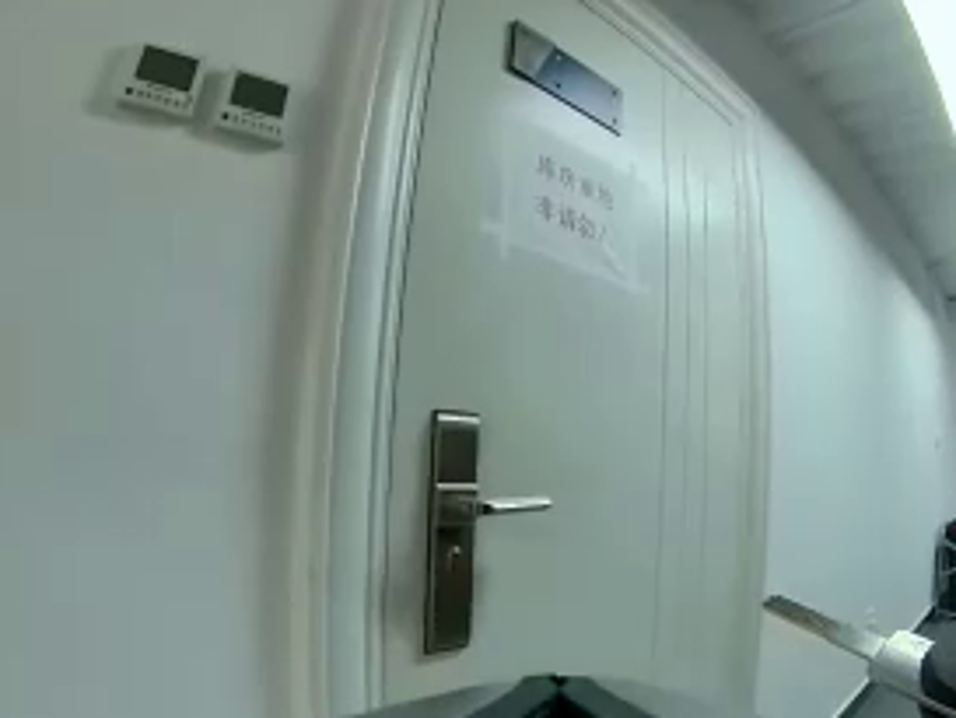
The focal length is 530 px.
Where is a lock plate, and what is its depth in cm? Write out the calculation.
Position in the image: (453, 541)
Edge pixels: (447, 653), (455, 412)
Size in pixels = √((455 − 447)² + (653 − 412)²) = 241 px
Real size ≈ 33.1 cm
Depth = focal length × real size / size in pixels = 530 × 33.1 / 241 = 72.8 cm
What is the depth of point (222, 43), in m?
0.479
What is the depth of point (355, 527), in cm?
59.8
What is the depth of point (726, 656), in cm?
116.3
